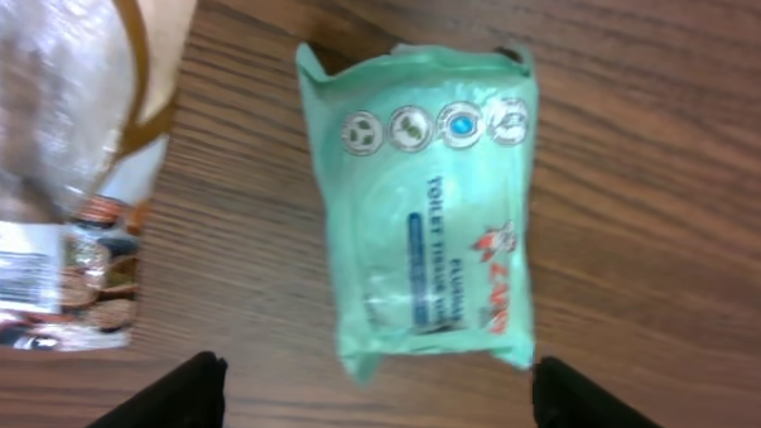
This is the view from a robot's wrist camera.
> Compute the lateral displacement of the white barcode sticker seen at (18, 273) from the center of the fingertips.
It comes to 0.126 m left.
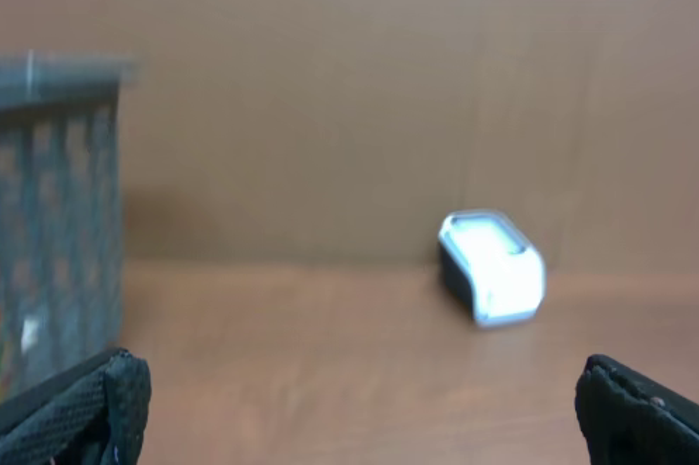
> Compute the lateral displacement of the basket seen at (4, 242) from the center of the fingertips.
It comes to 0.199 m left.
